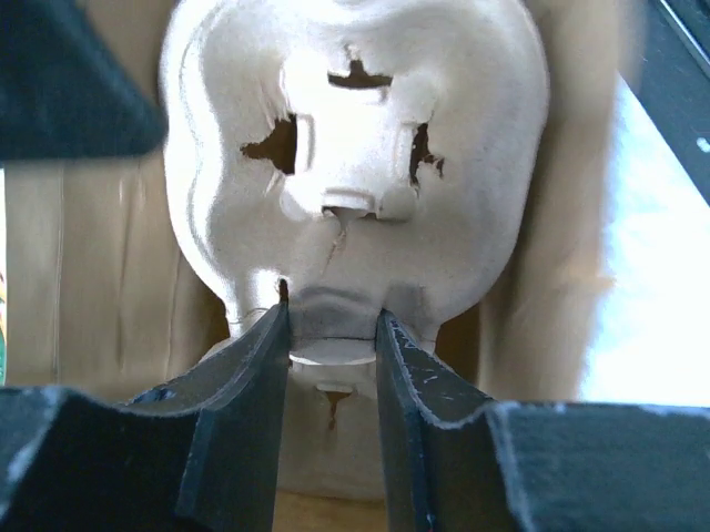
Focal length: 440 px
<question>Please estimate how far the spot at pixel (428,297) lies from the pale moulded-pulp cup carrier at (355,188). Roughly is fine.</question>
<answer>The 3D distance between the spot at pixel (428,297) and the pale moulded-pulp cup carrier at (355,188) comes to 4 cm.</answer>
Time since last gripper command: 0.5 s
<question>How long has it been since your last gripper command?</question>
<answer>It has been 0.5 s since the last gripper command.</answer>
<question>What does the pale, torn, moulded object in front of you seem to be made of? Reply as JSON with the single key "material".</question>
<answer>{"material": "moulded paper pulp"}</answer>
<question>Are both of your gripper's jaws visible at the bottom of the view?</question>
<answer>Yes, both are.</answer>
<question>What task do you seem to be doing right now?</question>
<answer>Gripping a moulded carrier in a box</answer>
